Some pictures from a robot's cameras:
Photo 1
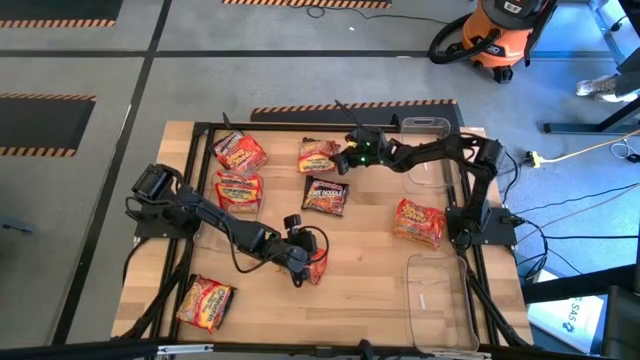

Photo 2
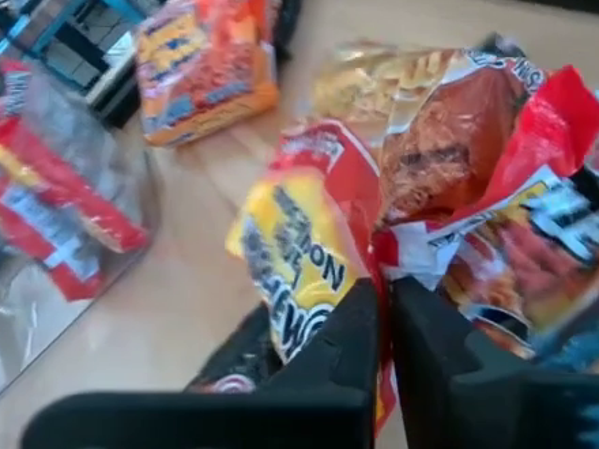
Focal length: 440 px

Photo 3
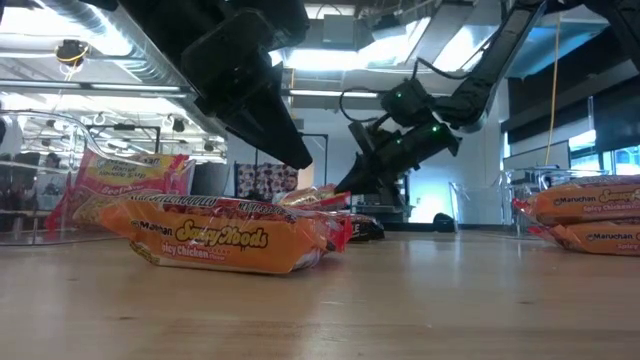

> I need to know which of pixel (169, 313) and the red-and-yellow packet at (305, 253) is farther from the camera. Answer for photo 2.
Pixel (169, 313).
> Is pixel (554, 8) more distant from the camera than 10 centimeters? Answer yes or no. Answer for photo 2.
Yes.
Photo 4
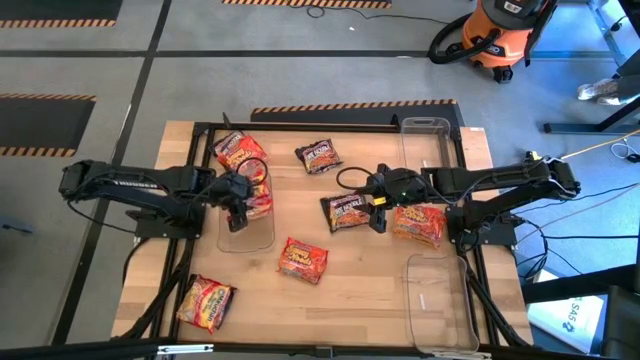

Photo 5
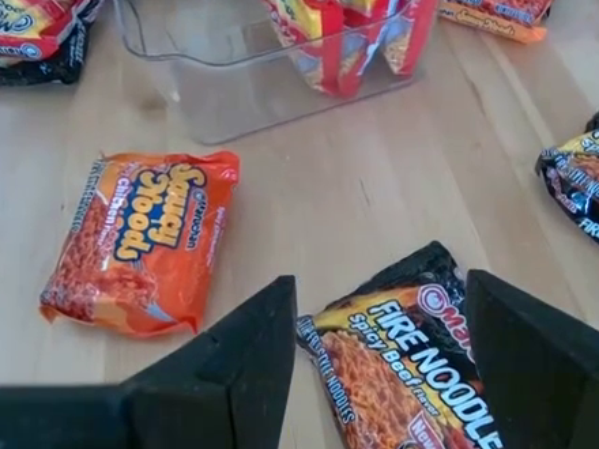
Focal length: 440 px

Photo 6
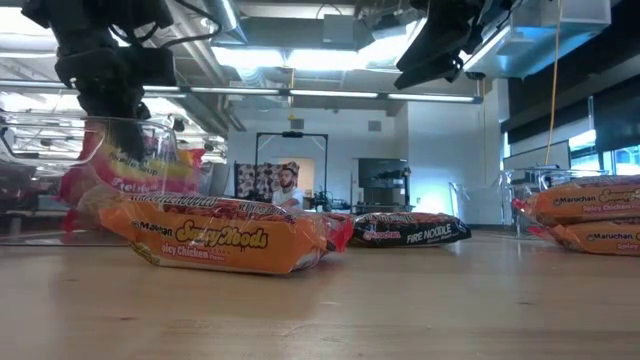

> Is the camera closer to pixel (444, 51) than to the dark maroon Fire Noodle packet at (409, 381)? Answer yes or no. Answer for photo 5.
No.
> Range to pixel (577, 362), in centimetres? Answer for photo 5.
6.0 centimeters.
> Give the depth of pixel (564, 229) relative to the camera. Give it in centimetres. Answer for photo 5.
30.5 centimeters.
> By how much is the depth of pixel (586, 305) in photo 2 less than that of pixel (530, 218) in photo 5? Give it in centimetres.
19.4 centimeters.
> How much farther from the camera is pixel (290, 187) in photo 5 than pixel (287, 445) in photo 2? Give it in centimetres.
32.0 centimeters.
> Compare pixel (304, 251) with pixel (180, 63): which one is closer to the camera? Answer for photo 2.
Pixel (304, 251).
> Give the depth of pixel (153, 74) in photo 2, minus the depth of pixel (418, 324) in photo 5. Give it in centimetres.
7.5 centimeters.
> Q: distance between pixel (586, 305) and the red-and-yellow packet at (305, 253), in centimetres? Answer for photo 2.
8.1 centimeters.
